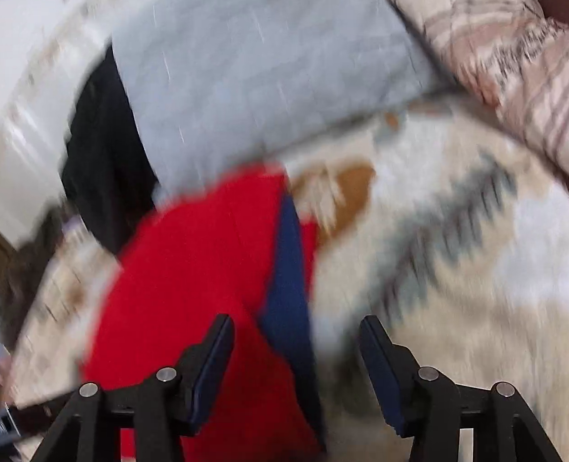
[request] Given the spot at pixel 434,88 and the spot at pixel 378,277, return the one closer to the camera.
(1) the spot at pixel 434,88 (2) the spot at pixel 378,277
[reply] 2
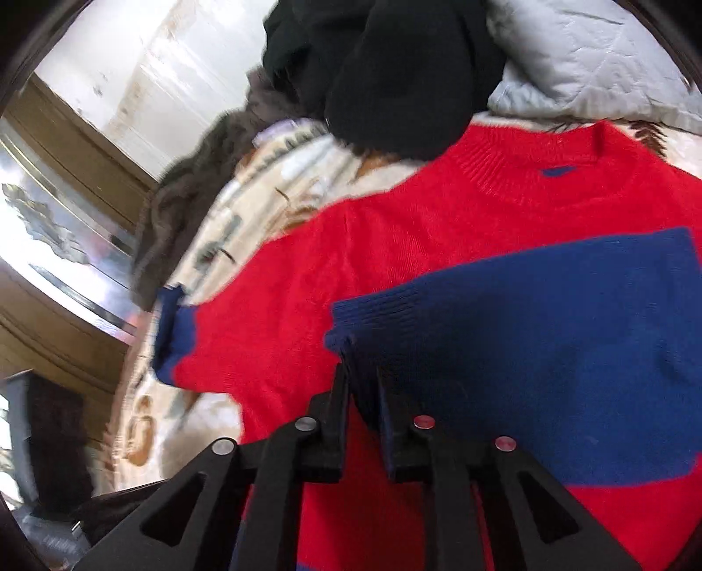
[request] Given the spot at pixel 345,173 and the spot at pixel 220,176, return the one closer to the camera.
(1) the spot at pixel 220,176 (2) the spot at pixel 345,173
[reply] 2
